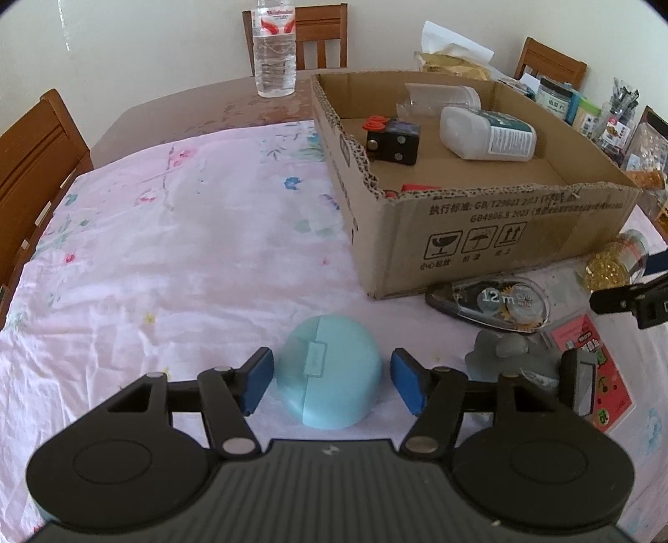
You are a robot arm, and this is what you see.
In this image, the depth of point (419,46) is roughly 100.3 centimeters.
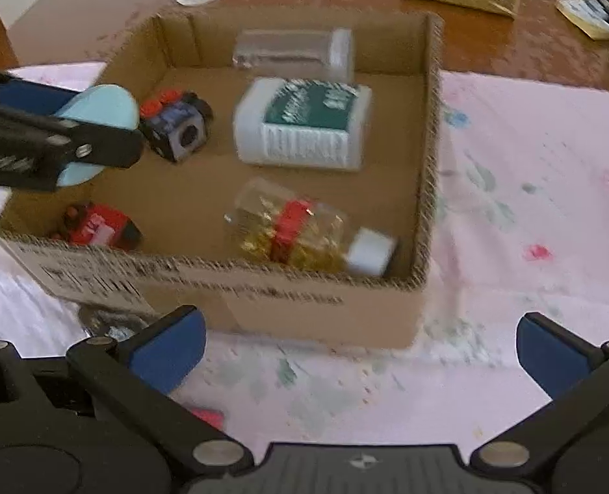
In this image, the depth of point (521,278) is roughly 27.9 centimeters.
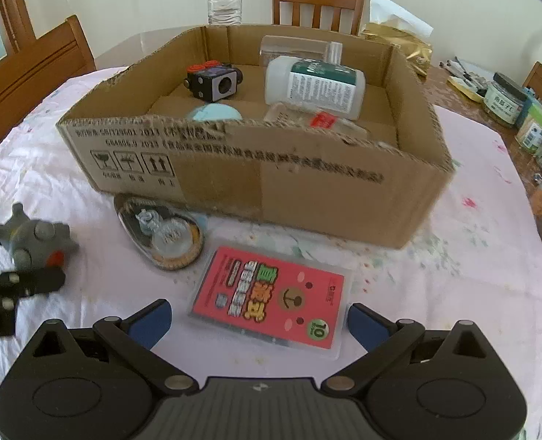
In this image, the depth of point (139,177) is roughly 16.8 centimeters.
